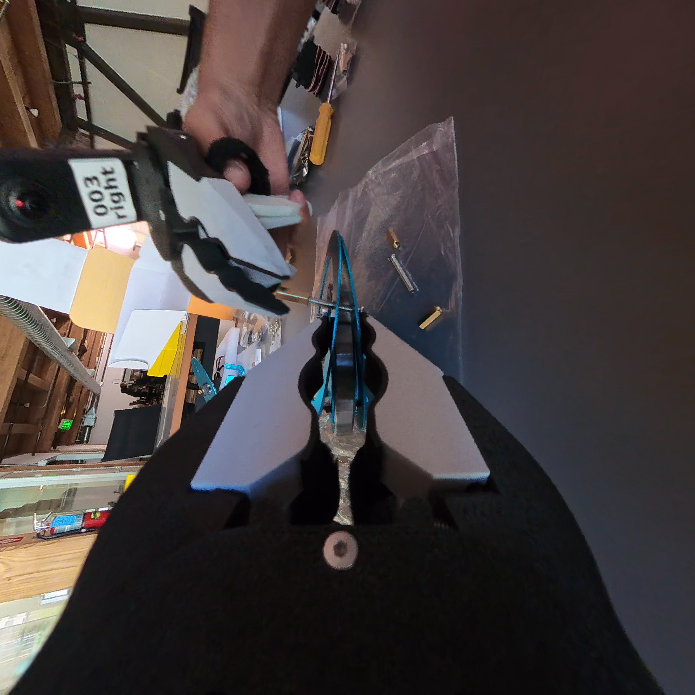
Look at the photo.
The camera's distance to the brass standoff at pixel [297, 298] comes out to 15 centimeters.
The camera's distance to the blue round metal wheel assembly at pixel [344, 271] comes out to 15 centimeters.
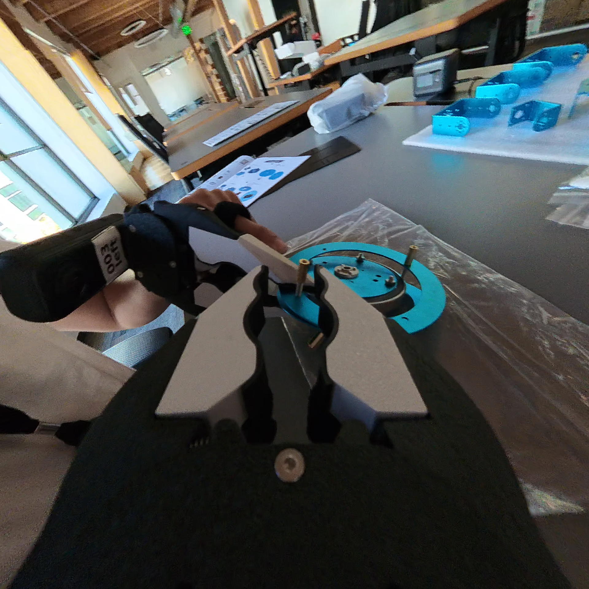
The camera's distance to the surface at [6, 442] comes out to 19 centimeters.
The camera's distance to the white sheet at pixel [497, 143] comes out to 32 centimeters.
